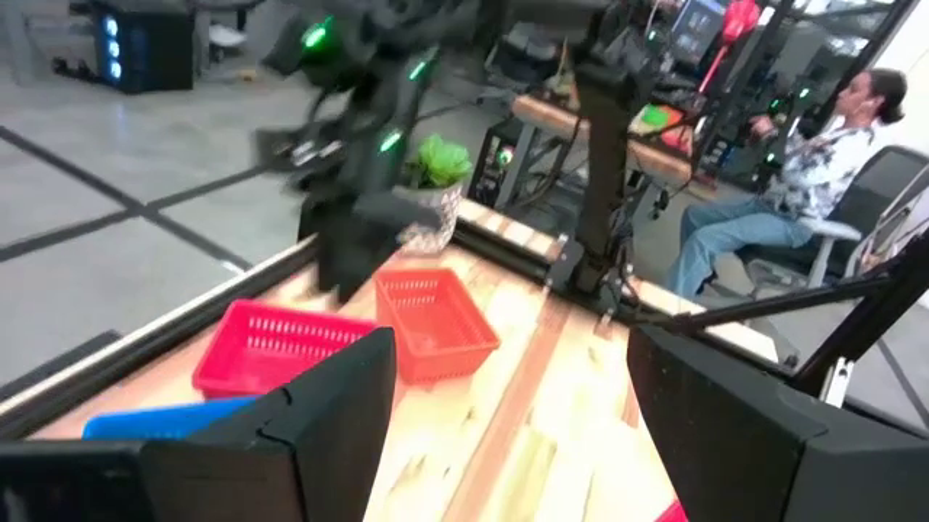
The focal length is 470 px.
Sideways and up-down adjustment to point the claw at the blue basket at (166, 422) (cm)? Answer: left by 24.7 cm, then down by 18.3 cm
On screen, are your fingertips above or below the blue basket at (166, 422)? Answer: above
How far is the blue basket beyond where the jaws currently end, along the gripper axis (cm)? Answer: roughly 20.1 cm
